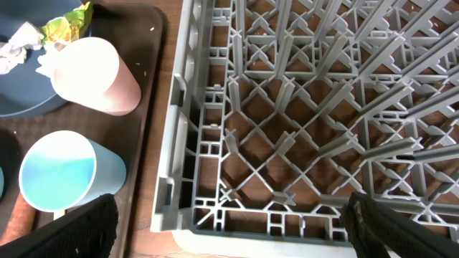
How far is the white-pink cup near <93, 79> displaced vertically from the end effector's aim, in the end effector frame?
=> Up by 1.0 cm.
Right or left: which way to slide the gripper toward the white-pink cup near <93, 79>?
A) left
B) right
=> A) left
Side of the black tray near <123, 21> with respect to the end effector: left or right?
A) left
B) right
=> A) left
Up or down from the gripper's aim in the wrist cam: how far to the black tray near <123, 21>?
A) down by 7.2 cm
B) up by 7.2 cm
=> B) up by 7.2 cm
Along the direction of approach, how far does the black tray near <123, 21> lie ahead of the tips?
A) 68.5 cm
B) 32.8 cm
C) 15.7 cm
=> B) 32.8 cm
